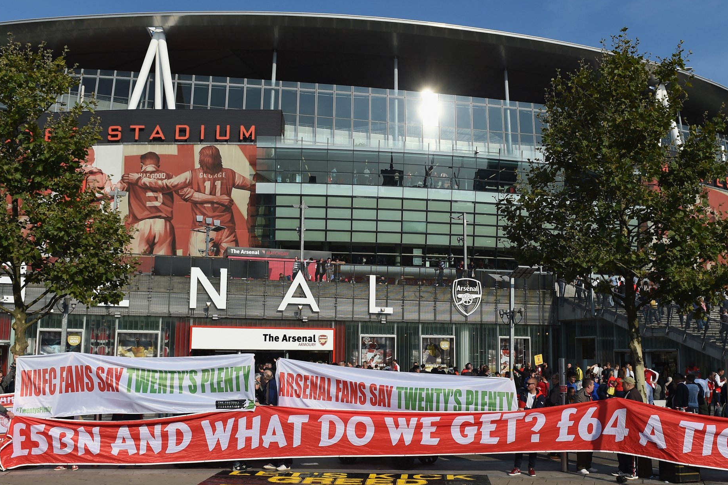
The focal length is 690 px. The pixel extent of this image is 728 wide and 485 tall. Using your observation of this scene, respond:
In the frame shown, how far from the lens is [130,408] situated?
13649 millimetres

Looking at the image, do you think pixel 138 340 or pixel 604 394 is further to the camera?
pixel 138 340

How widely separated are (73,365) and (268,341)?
58.8 ft

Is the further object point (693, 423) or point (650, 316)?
point (650, 316)

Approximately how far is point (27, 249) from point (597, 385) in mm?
13312

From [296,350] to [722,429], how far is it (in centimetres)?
2292

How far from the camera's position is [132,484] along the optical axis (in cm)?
1148

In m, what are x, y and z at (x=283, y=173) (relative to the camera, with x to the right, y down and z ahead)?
(-5.66, -4.84, 49.08)

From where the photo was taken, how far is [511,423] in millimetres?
12044

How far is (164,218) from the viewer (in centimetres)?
4698

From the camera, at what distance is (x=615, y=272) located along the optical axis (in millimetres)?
16381

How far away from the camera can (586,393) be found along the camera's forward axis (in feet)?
44.6

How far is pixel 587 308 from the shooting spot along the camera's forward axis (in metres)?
32.5

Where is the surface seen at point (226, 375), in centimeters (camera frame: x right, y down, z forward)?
(-280, 269, 1397)

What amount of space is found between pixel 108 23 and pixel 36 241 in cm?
4352

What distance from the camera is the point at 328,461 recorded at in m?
14.0

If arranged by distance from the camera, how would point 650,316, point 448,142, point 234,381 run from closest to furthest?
point 234,381 → point 650,316 → point 448,142

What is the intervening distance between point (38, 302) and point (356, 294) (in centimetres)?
1483

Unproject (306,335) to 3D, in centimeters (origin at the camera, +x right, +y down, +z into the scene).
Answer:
(-266, 433, 3194)

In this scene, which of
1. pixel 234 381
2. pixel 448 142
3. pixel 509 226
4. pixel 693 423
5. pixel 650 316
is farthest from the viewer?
pixel 448 142

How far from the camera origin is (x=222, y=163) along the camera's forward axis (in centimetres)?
4818

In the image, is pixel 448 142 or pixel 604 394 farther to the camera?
pixel 448 142

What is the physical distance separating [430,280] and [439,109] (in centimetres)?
2187
